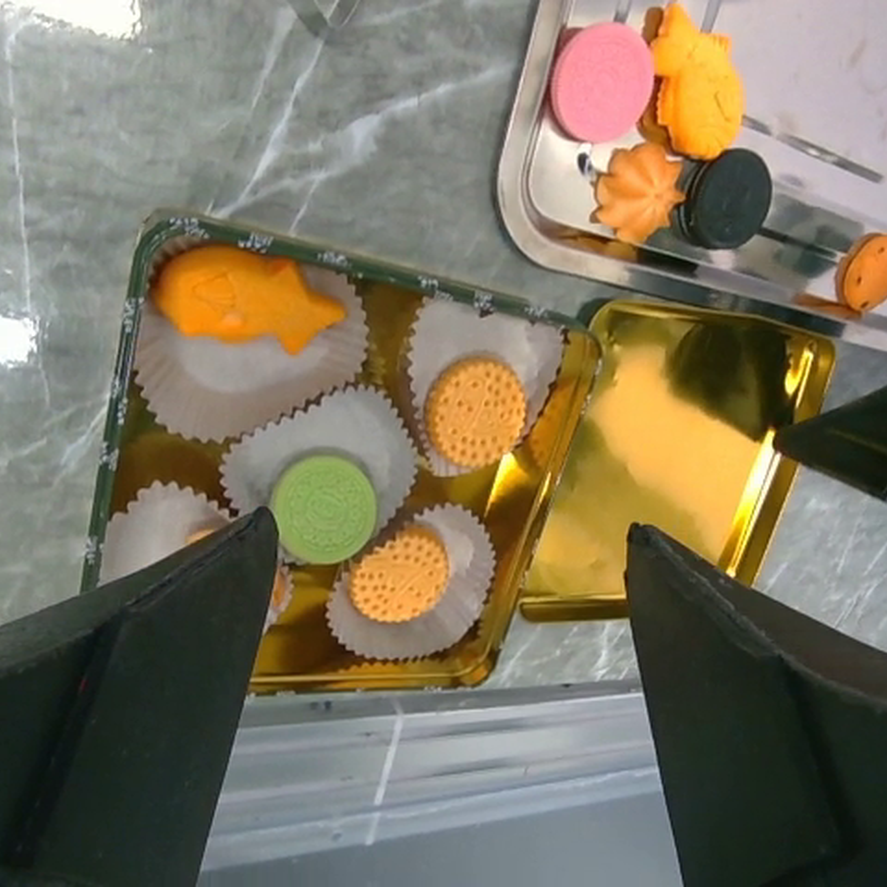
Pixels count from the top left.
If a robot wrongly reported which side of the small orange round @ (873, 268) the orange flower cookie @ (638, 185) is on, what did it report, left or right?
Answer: right
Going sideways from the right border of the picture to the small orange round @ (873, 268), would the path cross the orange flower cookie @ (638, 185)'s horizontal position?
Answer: no
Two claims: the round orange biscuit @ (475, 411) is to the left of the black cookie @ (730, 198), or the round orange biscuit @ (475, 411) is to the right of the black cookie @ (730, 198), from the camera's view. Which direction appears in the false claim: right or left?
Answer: right
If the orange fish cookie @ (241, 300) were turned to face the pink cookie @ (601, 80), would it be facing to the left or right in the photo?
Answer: right
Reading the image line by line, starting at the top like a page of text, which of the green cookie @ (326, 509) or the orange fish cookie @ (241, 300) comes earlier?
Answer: the orange fish cookie
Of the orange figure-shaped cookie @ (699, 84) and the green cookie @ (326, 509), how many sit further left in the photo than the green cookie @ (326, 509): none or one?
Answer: none
